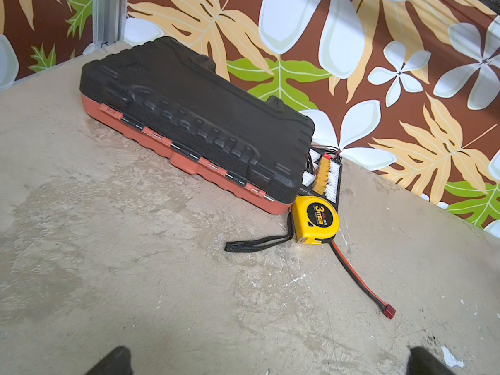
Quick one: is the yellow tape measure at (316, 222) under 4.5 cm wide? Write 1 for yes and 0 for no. 0
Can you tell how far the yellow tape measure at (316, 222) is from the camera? around 33.6 cm
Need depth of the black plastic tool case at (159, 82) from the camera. around 32.7 cm
